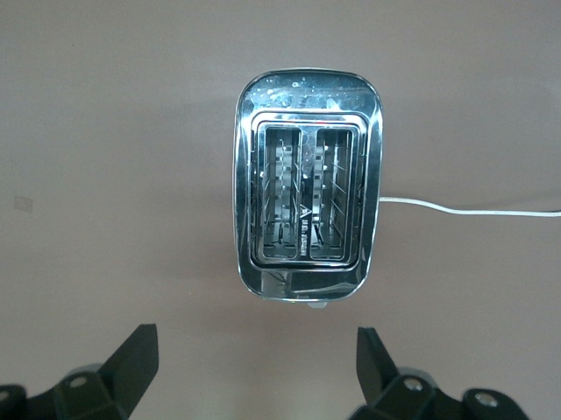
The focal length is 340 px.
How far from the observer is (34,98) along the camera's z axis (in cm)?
50.6

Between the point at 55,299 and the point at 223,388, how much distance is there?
332 mm

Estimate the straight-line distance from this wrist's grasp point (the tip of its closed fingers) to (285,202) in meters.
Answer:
0.222

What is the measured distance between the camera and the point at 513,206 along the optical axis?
0.541 metres

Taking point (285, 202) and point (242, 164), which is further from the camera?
point (285, 202)

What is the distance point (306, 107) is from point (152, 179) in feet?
1.011

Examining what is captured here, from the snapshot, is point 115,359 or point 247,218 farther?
point 247,218

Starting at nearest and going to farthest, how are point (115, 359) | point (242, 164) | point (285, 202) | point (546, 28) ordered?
point (115, 359)
point (242, 164)
point (285, 202)
point (546, 28)

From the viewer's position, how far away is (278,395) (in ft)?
2.024

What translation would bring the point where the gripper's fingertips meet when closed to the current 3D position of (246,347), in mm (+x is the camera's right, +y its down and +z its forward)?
(-53, 181, 432)

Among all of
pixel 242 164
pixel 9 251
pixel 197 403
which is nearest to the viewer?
pixel 242 164

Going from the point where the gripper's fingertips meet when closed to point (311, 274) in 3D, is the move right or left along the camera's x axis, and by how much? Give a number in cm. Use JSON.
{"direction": "right", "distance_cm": 4.3}

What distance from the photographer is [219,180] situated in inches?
21.00

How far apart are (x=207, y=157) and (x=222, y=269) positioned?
0.614 ft

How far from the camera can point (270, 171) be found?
0.361m

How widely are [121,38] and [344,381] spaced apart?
67.1 cm

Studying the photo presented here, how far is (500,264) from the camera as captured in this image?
562mm

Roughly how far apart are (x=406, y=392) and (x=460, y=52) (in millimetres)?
535

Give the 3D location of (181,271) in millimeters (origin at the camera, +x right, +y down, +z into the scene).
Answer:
(-170, 101, 566)

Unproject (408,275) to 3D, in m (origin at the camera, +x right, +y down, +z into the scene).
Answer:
(0.210, 0.107, 0.567)

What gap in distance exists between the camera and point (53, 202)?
0.540 m

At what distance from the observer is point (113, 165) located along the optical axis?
0.528 metres

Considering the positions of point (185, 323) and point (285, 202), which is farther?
point (185, 323)

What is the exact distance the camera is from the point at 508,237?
1.812 ft

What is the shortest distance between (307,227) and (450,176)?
29.2cm

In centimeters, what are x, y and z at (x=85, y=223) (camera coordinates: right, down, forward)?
(-32.1, 2.0, 54.8)

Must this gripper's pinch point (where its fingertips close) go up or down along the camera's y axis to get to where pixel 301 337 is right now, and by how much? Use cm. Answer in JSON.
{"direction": "down", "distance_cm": 16.1}
